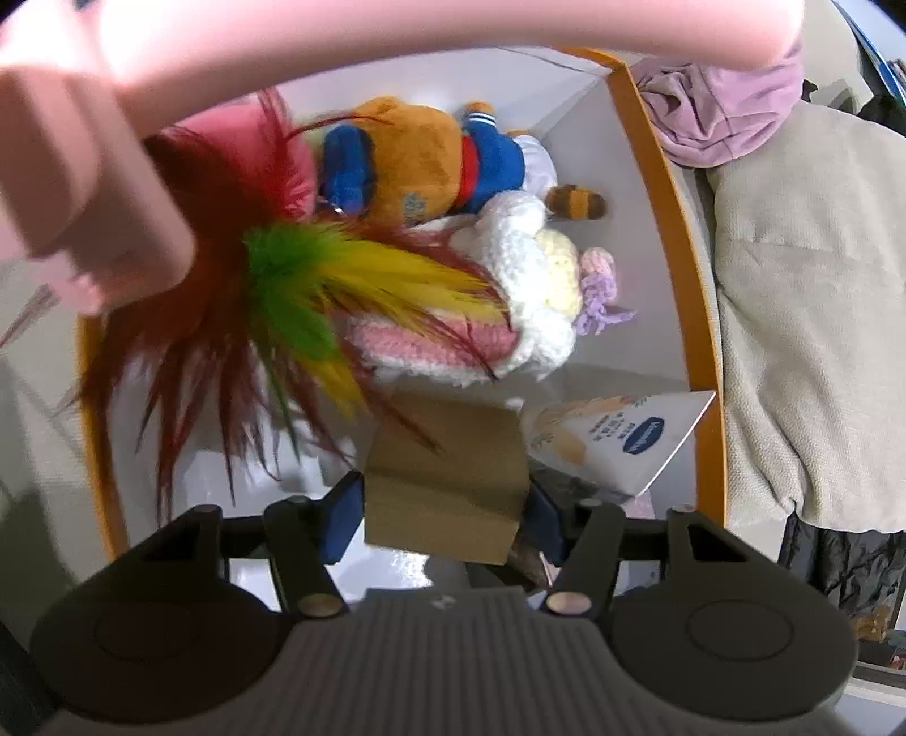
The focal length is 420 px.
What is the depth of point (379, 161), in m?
0.169
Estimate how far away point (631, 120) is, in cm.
15.6
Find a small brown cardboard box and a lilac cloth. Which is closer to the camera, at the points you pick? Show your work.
Small brown cardboard box: at (454, 501), depth ≈ 12.3 cm
Lilac cloth: at (712, 116), depth ≈ 24.8 cm
Depths: 12.3 < 24.8
Closer to the camera: small brown cardboard box
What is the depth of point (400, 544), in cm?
12.9
